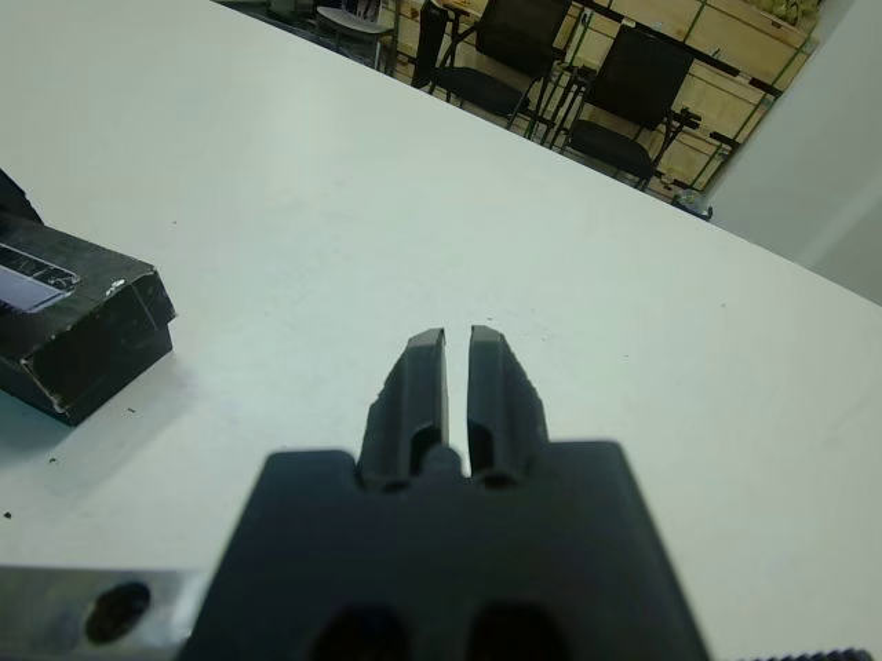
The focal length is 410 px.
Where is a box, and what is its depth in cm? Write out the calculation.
Pixel: (87, 310)
Endpoints: (36, 406), (98, 247)
Span in the image = √((98 - 36)² + (406 - 247)²) = 171 px
Physical span ≈ 6.5 cm
Distance = focal length × physical span / span in the image = 410 × 6.5 / 171 = 15.6 cm
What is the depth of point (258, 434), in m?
0.173
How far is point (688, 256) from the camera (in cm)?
47.0
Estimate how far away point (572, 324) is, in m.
0.303
